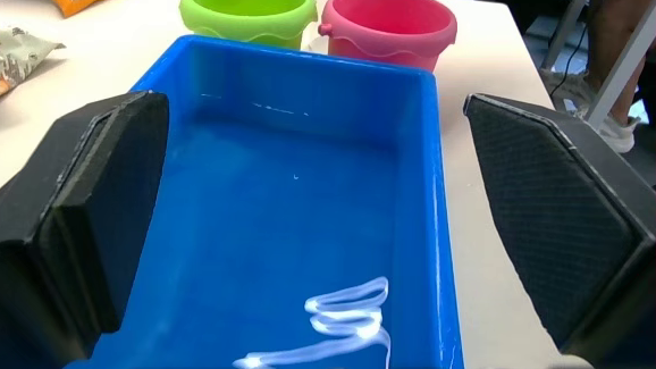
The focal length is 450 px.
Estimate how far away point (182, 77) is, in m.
0.35
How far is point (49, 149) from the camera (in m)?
0.07
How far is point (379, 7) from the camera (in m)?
0.43
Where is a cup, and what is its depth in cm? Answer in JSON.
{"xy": [380, 10], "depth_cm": 42.8}
